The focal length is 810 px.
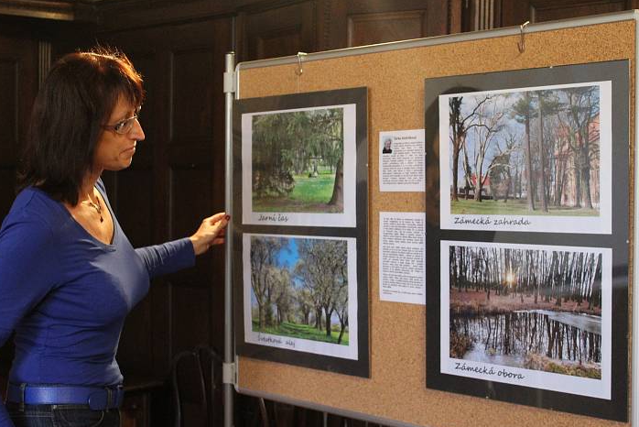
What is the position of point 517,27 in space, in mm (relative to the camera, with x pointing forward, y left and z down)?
(1717, -415, -389)

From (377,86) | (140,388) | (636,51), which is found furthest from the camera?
(140,388)

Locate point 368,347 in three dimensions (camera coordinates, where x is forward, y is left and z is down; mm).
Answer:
(1970, -119, 325)

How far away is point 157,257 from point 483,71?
3.19ft

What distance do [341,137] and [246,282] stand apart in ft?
1.67

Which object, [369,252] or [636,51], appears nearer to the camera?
[636,51]

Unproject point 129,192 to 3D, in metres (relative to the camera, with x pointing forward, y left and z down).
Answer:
(3.48, 0.81, -0.09)

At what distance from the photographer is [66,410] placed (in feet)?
5.49

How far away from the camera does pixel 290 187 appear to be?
2.14 metres

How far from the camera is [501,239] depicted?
5.64ft

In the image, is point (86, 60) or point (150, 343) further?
point (150, 343)

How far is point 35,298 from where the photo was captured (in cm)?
158

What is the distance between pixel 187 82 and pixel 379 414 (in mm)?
1774

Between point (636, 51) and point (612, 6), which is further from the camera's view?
point (612, 6)

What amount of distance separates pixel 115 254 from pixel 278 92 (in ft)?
2.18

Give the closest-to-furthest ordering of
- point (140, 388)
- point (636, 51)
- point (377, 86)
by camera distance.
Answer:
point (636, 51)
point (377, 86)
point (140, 388)

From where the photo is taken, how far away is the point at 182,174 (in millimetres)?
3279

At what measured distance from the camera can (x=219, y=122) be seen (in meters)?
3.13

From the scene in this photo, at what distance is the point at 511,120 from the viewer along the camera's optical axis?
5.62ft

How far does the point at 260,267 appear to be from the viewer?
7.24ft

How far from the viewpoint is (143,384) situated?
126 inches

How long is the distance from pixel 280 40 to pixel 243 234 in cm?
90

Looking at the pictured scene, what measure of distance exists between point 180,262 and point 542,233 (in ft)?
3.25
